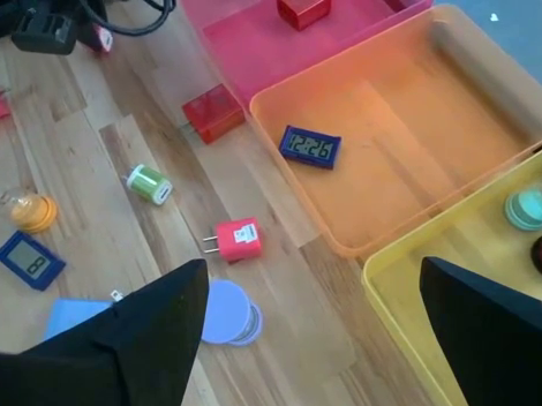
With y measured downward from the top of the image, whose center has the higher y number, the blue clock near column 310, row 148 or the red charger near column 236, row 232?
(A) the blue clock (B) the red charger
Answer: B
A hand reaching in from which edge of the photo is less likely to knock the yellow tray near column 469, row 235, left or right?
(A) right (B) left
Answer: B
